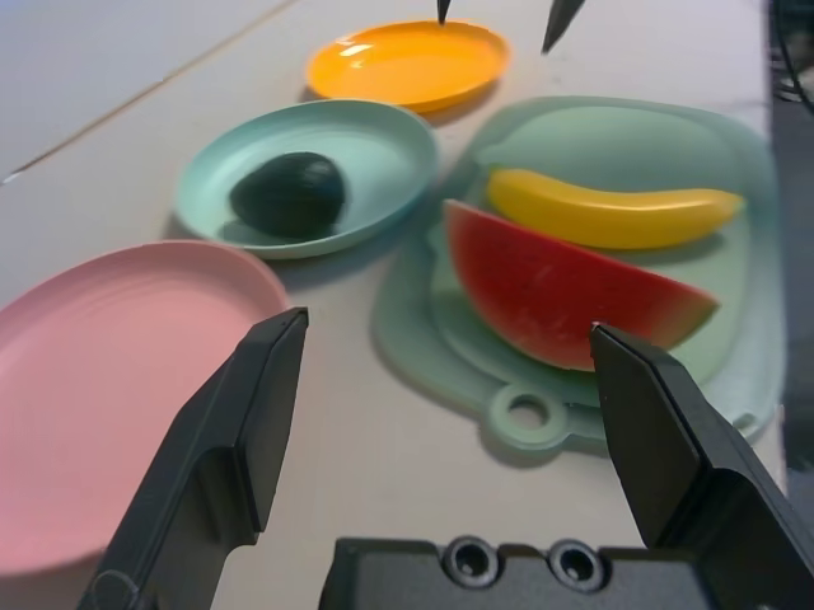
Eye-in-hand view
the small dark green toy avocado at (293, 197) vs the watermelon at (538, 289) nearer ... The watermelon.
true width of the small dark green toy avocado at (293, 197) ... 7 centimetres.
greater camera distance (the curved yellow toy banana at (598, 219), the mint green round plate at (383, 146)) ... The mint green round plate.
the watermelon at (538, 289) maximum length ... 11 centimetres.
Euclidean distance the small dark green toy avocado at (293, 197) to the curved yellow toy banana at (598, 219) ... 18 centimetres.
